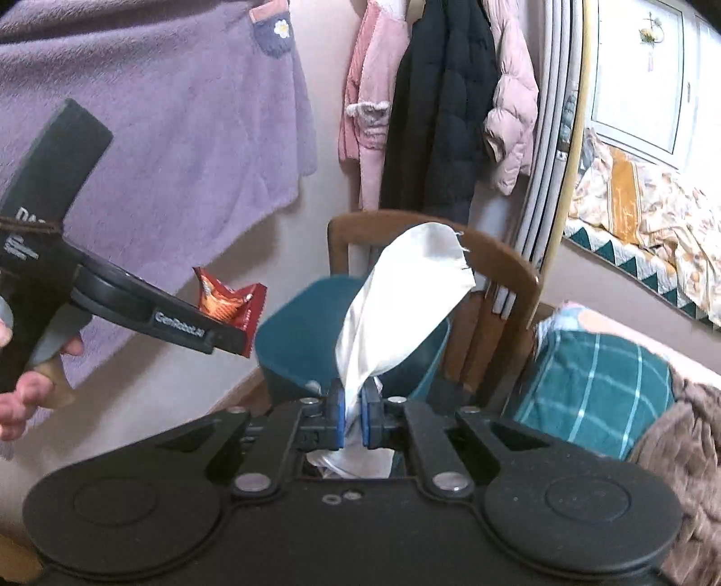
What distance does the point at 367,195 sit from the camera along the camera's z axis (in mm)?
1221

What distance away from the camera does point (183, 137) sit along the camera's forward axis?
53.0 centimetres

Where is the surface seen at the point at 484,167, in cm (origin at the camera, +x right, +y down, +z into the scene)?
(44.9, -47.7, 102.2)

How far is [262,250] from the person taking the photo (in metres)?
1.017

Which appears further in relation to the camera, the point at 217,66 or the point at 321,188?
the point at 321,188

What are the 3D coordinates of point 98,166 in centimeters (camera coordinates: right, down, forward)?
(-42.5, -23.5, 40.1)

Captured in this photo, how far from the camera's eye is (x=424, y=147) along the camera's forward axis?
881 mm

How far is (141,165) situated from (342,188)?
2.903ft

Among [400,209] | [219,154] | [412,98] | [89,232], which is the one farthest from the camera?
[400,209]

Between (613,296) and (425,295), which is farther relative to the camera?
(613,296)

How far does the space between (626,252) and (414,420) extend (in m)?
1.574

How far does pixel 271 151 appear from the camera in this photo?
70.0cm

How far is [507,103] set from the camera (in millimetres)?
808

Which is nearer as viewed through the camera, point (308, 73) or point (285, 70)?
point (285, 70)

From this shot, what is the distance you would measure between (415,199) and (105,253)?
0.863 metres

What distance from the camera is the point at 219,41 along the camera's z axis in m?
0.484

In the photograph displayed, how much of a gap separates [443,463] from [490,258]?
57.2 cm

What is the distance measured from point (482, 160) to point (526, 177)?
0.357 meters

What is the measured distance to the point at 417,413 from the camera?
8.9 centimetres

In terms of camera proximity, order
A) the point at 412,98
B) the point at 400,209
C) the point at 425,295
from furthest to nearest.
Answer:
the point at 400,209 > the point at 412,98 > the point at 425,295

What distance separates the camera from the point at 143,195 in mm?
508

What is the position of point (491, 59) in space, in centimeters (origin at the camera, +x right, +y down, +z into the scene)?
(42.3, -75.7, 75.6)

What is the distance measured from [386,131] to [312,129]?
355mm
